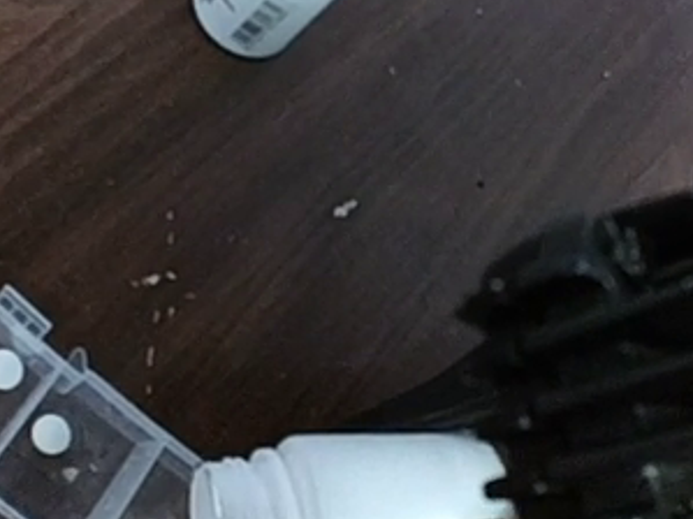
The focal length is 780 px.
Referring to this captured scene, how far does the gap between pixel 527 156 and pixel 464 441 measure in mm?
148

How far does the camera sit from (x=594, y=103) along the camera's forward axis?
0.304 metres

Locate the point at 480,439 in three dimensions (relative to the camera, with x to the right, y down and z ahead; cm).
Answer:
(2.6, 3.6, 15.0)

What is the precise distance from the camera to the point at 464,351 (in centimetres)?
22.6

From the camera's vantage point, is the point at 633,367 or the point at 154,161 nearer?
the point at 633,367

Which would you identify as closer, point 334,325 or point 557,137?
point 334,325

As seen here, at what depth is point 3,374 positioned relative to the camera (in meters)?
0.153

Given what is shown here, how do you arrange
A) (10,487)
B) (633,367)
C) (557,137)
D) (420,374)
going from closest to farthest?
(633,367), (10,487), (420,374), (557,137)

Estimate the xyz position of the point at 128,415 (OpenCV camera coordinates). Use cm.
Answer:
(-4.9, 3.5, 16.7)

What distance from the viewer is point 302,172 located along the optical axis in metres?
0.214

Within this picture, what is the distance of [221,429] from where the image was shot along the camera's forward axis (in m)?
0.180

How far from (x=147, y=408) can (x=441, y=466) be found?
7.0 centimetres

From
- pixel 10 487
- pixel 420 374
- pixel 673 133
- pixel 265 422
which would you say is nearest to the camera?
pixel 10 487

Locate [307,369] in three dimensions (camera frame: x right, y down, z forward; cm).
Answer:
(-1.0, 2.8, 19.7)

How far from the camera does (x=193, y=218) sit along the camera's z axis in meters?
0.192

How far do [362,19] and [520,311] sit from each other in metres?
0.198

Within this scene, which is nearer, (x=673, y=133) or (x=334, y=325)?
(x=334, y=325)

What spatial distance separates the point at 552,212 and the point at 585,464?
220 millimetres

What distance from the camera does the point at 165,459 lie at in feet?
0.555

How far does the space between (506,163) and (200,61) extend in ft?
0.369

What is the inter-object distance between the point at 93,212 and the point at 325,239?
0.211 feet

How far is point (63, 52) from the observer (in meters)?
0.183

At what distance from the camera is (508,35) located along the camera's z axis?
28.5 centimetres
